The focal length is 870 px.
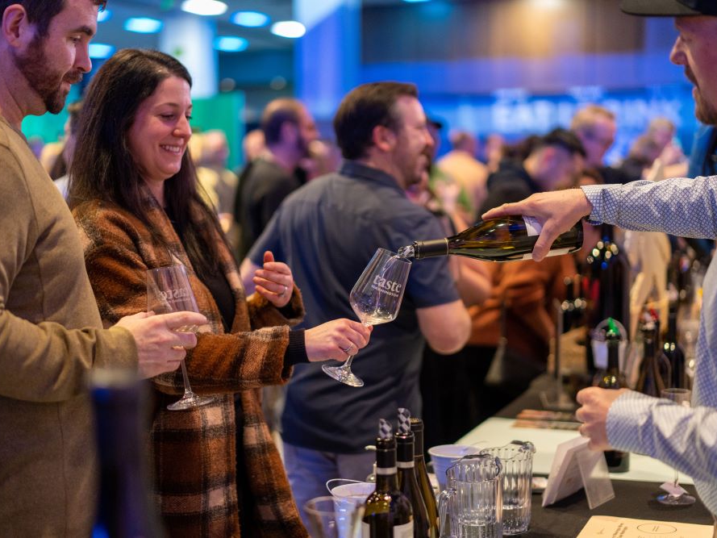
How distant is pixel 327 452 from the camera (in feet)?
9.00

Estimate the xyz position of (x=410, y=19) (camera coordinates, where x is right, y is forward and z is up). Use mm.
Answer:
(786, 13032, 3735)

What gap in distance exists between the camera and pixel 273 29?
15.6 metres

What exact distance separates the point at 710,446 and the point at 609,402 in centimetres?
15

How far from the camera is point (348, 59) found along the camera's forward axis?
12.6 meters

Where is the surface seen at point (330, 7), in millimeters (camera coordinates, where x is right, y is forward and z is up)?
(-392, 12070, 3627)

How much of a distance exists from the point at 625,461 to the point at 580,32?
11050 mm

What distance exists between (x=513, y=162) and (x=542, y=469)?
334 cm

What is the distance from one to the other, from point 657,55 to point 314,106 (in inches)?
183

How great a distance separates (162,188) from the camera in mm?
2107

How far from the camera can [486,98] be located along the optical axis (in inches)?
505

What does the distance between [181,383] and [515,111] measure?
11566 millimetres

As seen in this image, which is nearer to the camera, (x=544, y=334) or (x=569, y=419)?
(x=569, y=419)

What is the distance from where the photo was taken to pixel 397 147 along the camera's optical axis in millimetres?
2932

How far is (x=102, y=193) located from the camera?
1.88m

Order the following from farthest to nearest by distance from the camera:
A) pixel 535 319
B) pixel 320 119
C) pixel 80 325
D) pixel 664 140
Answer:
pixel 320 119
pixel 664 140
pixel 535 319
pixel 80 325

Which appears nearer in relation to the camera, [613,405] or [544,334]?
[613,405]

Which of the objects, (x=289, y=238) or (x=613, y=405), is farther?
(x=289, y=238)

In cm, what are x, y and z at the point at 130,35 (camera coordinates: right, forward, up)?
(-343, 1305, 350)

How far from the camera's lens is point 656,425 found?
113 cm

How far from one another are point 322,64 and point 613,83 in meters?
4.03

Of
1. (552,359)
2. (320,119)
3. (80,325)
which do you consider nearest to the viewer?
(80,325)

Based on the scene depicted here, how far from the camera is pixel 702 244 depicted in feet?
11.4
